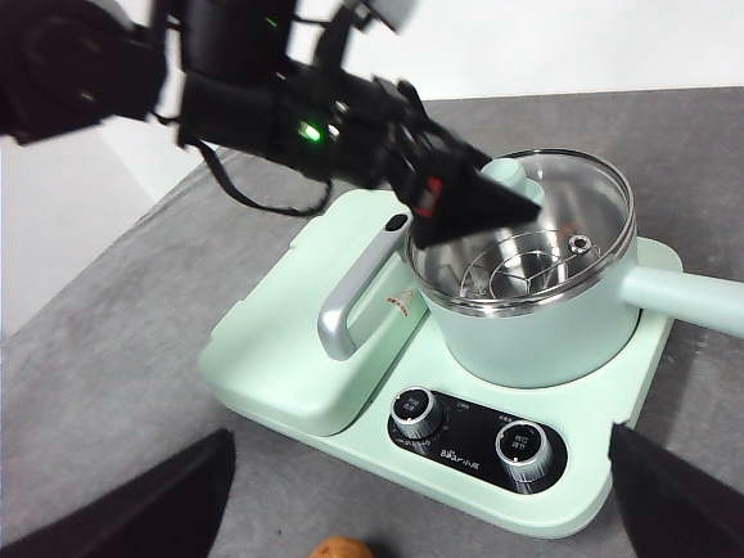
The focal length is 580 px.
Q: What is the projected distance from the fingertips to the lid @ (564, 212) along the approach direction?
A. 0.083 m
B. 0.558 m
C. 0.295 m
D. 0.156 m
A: C
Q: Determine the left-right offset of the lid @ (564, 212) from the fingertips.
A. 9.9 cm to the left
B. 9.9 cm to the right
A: B
